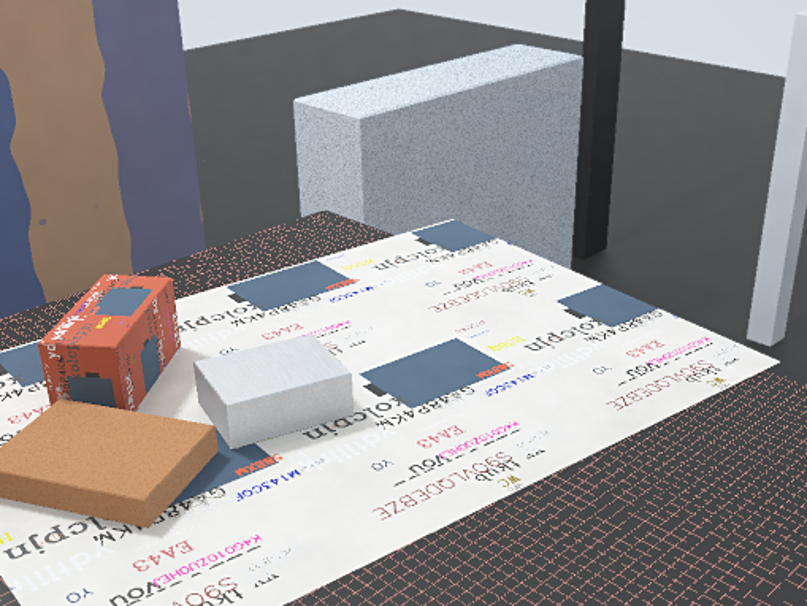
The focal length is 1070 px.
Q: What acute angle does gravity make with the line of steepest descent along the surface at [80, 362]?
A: 0 degrees
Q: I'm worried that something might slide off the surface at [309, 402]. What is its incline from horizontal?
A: 90 degrees
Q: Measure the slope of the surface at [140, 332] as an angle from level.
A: 89 degrees
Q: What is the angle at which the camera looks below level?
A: 25 degrees
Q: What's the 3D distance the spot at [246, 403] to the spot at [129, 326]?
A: 10.6 centimetres
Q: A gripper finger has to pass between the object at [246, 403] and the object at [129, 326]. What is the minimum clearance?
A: 3.9 centimetres
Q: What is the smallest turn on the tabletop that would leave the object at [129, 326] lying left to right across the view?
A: 82 degrees
